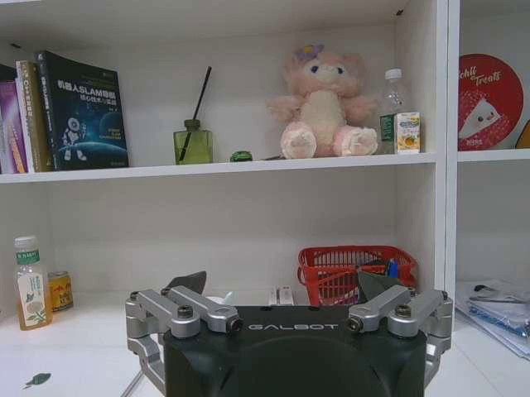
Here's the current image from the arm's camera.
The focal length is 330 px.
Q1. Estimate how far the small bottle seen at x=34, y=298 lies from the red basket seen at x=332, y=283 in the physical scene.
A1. roughly 65.8 centimetres

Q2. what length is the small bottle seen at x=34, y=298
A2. roughly 20.7 centimetres

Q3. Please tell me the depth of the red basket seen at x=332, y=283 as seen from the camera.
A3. roughly 70.1 centimetres

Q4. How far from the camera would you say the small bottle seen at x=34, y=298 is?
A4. roughly 71.6 centimetres

